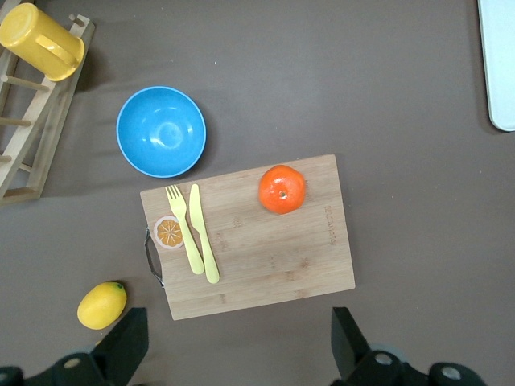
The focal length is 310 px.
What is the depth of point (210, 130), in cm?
51.7
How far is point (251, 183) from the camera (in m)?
0.515
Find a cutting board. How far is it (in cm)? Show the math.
Location: (290, 256)
Opposite edges: (159, 255), (345, 220)
Apparent size = sqrt((345 - 159)^2 + (255 - 220)^2) = 189 px
Real size ≈ 32.2 cm
Depth = focal length * real size / apparent size = 310 * 32.2 / 189 = 52.8 cm
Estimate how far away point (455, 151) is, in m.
0.518
